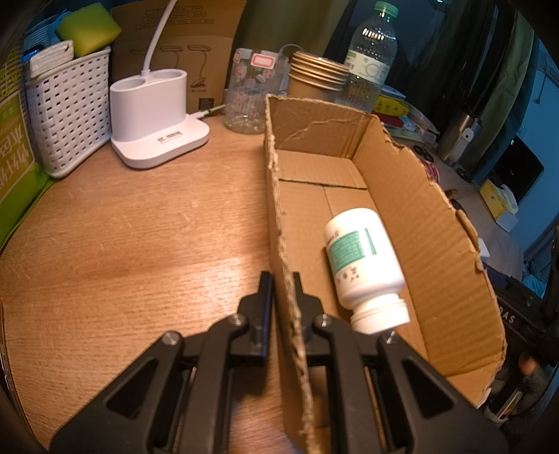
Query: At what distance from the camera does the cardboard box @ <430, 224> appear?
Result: Around 135 millimeters.
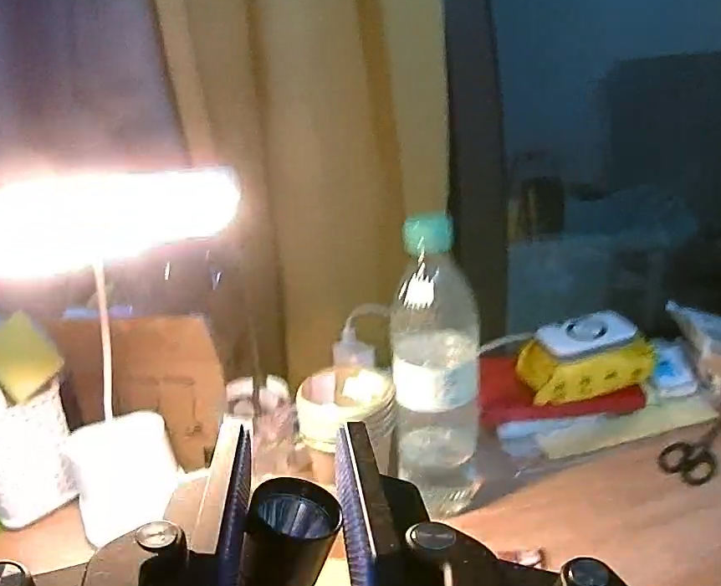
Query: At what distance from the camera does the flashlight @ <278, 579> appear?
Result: Around 99 millimeters.
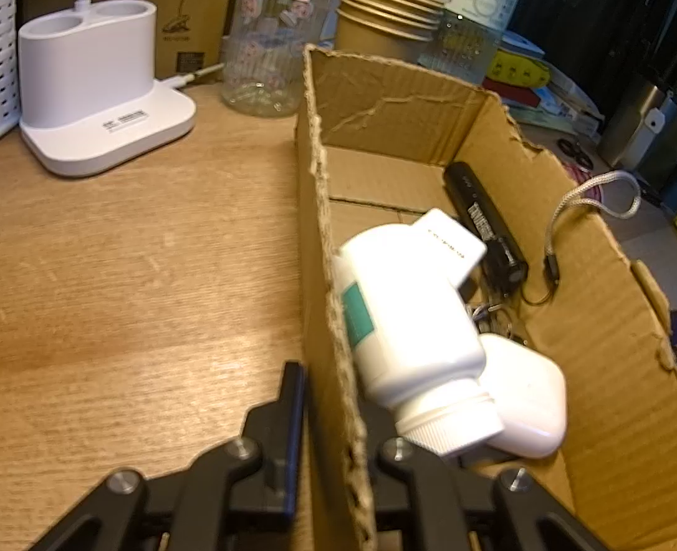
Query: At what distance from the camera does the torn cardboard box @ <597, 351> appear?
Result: Around 131 millimeters.
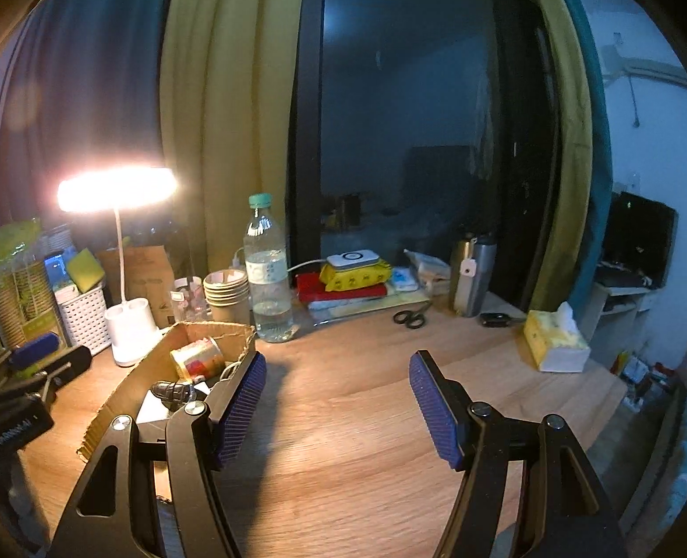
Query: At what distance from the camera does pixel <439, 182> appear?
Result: Around 810 millimeters.
